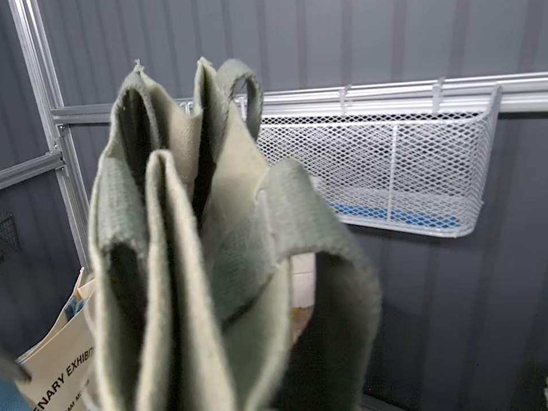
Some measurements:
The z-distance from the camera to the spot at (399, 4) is 49.3cm.
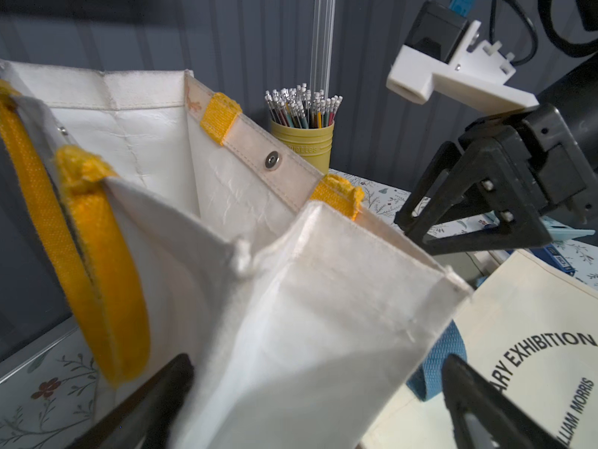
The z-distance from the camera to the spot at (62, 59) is 25.0cm.
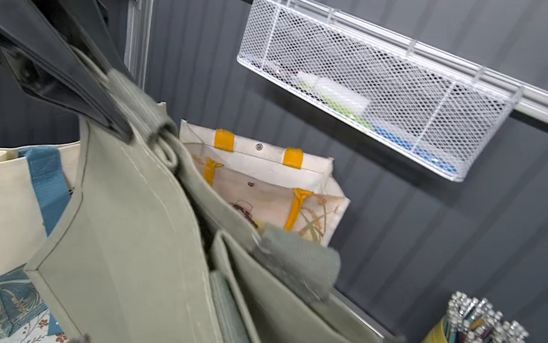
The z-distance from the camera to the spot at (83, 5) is 15.2cm.
